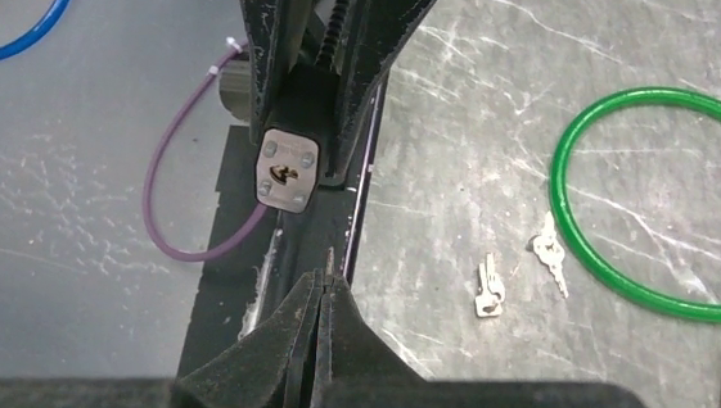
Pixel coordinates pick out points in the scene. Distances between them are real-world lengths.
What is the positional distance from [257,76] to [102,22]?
1.641 feet

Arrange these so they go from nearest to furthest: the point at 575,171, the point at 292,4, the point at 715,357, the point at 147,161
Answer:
the point at 292,4, the point at 715,357, the point at 575,171, the point at 147,161

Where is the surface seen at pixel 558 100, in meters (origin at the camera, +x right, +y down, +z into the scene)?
(0.172, -0.090, 0.494)

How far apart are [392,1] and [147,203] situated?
416 millimetres

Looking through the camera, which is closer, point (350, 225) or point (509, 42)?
point (350, 225)

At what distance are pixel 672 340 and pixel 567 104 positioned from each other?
21.0 centimetres

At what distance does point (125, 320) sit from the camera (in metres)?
0.46

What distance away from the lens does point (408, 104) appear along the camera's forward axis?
19.96 inches

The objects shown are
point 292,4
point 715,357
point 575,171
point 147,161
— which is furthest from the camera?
point 147,161

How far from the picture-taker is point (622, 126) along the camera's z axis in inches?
18.92

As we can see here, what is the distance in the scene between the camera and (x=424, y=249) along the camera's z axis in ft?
1.52

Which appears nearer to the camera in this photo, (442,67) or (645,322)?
(645,322)

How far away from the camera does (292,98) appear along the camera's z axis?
155 millimetres

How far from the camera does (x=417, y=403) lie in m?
0.03

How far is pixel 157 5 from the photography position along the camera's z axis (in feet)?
1.85

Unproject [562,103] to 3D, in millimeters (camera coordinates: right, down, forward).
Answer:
(175, -88, 493)

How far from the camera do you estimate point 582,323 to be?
1.417 ft

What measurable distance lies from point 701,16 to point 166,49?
0.50 m

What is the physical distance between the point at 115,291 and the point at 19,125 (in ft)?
0.68

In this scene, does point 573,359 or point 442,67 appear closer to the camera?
point 573,359

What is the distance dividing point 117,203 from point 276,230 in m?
0.15

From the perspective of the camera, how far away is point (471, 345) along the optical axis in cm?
43.4

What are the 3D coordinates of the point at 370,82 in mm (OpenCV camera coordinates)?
(3, -32, 146)
